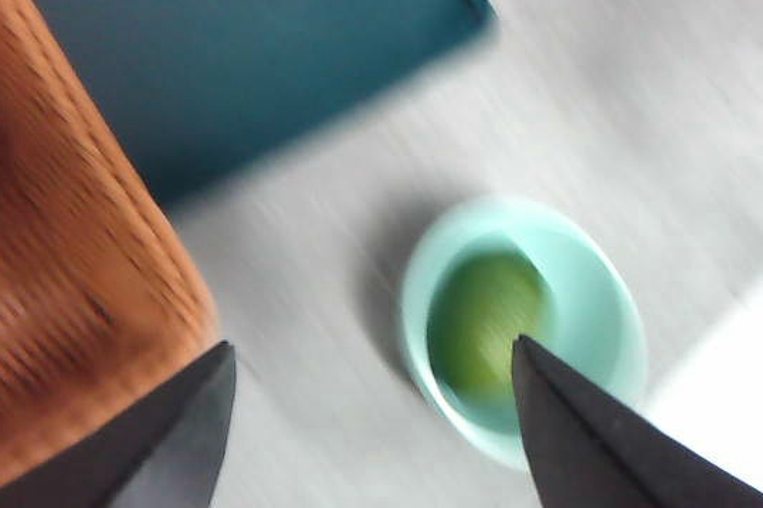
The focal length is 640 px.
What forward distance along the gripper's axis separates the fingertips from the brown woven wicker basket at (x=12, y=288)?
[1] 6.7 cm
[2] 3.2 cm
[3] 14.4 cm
[3]
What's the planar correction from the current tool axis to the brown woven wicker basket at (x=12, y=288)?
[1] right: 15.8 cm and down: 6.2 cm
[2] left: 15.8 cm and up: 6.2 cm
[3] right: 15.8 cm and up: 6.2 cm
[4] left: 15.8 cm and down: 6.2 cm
[4]
